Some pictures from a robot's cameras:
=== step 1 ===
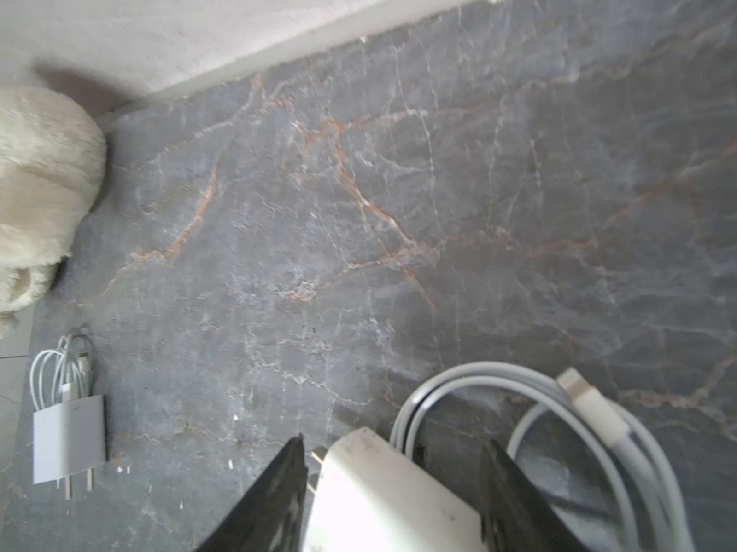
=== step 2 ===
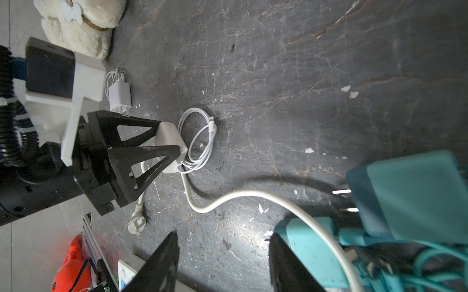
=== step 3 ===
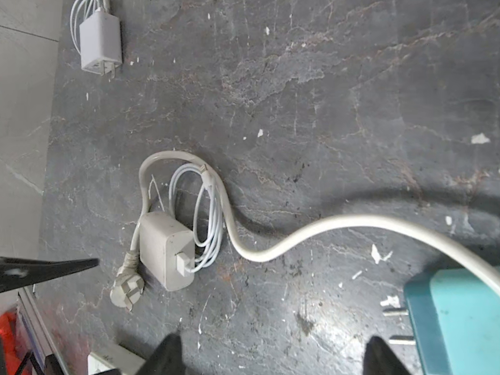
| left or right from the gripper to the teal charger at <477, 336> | right |
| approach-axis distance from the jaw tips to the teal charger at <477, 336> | 0.9 inches |
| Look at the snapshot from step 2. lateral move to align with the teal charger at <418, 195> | right by 4.1 inches |
